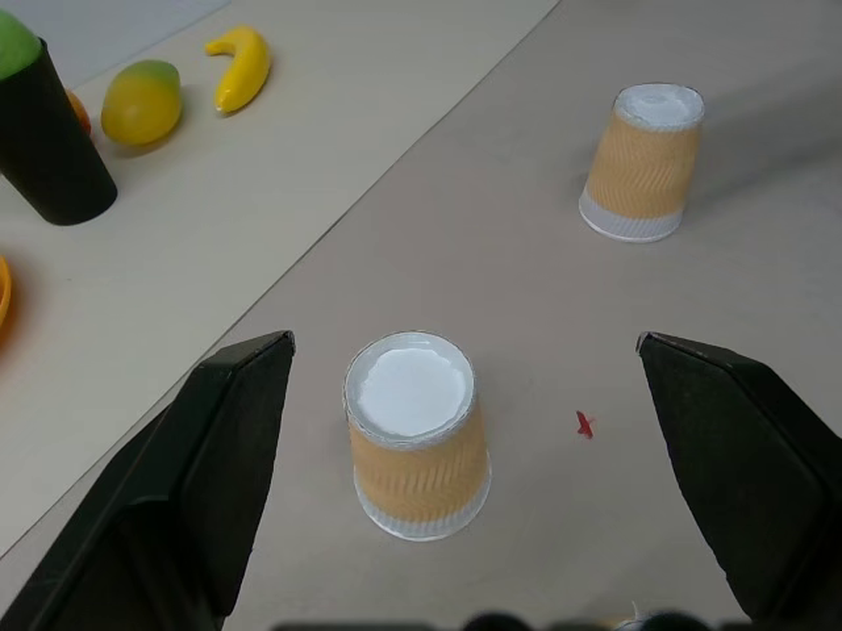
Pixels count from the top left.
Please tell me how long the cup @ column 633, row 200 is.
0.099 metres
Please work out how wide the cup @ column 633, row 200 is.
0.059 metres
